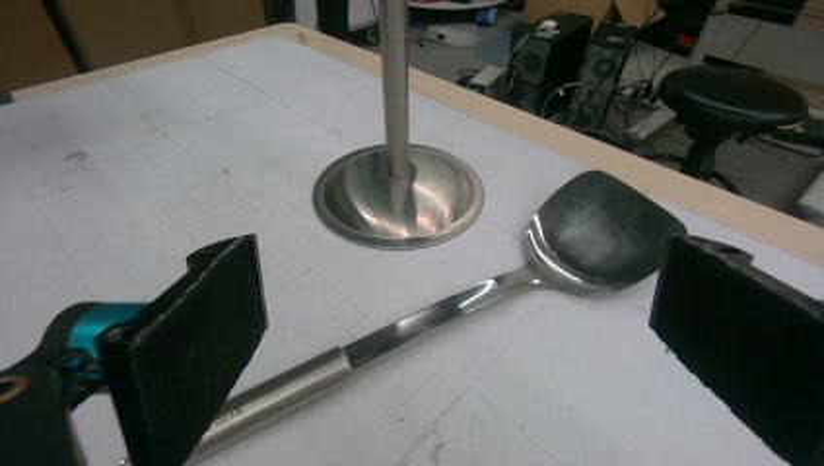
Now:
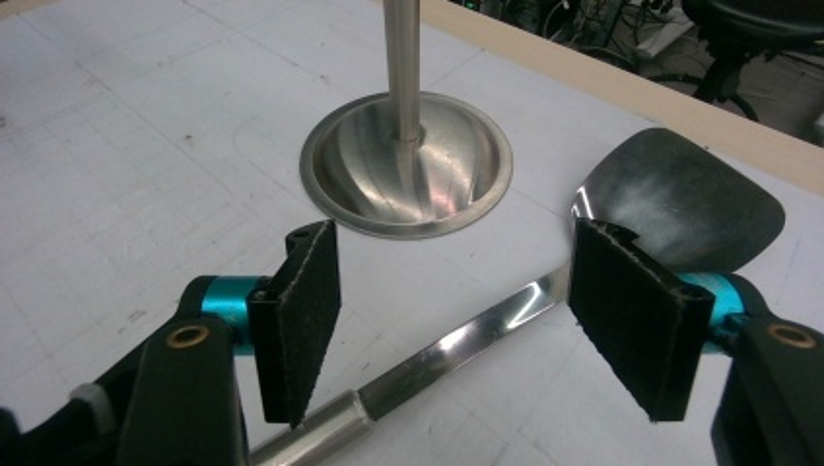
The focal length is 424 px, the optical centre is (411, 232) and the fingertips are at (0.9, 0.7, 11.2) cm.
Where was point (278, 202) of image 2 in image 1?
[293, 220]
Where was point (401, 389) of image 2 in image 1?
[376, 347]
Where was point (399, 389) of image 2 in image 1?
[374, 347]
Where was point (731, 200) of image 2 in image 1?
[650, 224]
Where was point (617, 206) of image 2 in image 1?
[563, 229]
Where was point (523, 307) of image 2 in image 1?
[476, 295]
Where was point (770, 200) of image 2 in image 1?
[677, 223]
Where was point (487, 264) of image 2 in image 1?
[456, 269]
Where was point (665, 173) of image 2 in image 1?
[600, 204]
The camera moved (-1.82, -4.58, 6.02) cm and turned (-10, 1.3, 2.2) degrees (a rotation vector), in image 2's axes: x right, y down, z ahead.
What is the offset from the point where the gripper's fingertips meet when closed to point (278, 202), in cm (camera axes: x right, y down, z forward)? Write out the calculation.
Match in image 1: (293, 220)
Lens distortion: small
Corrected for the turn = (293, 220) rotated by (10, -1.3, -2.2) degrees = (278, 149)
Shift in y = 149 - 202 = -53 px
Pixels from centre = 149 - 232 = -83 px
Depth = (focal length * move down - pixels from centre * move ahead) / shift = (424 * (-4.58) - (-83) * 6.02) / (-53) = (-1941.92 - (-499.66)) / (-53) = -1442.26 / (-53) = 27.2 cm
Right of the camera = (x - centre x) * depth / focal length = (278 - 411) * 27.2 / 424 = -8.5 cm
Down from the camera = (y - centre y) * depth / focal length = (202 - 232) * 27.2 / 424 = -1.9 cm
Offset = (right, down, depth) - fingertips = (-8.5, -1.9, 27.2) - (0.9, 0.7, 11.2) = (-9.4, -2.6, 16.0) cm
Between the fingers? no
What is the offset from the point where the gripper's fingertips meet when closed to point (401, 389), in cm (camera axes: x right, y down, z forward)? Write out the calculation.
Match in image 1: (376, 347)
Lens distortion: small
Corrected for the turn = (376, 347) rotated by (10, -1.3, -2.2) degrees = (370, 272)
Shift in y = 272 - 389 = -117 px
Pixels from centre = 272 - 232 = 40 px
Depth = (focal length * move down - pixels from centre * move ahead) / shift = (424 * (-4.58) - 40 * 6.02) / (-117) = (-1941.92 - 240.8) / (-117) = -2182.72 / (-117) = 18.7 cm
Right of the camera = (x - centre x) * depth / focal length = (401 - 411) * 18.7 / 424 = -0.4 cm
Down from the camera = (y - centre y) * depth / focal length = (389 - 232) * 18.7 / 424 = 6.9 cm
Offset = (right, down, depth) - fingertips = (-0.4, 6.9, 18.7) - (0.9, 0.7, 11.2) = (-1.3, 6.2, 7.5) cm
Between the fingers? no
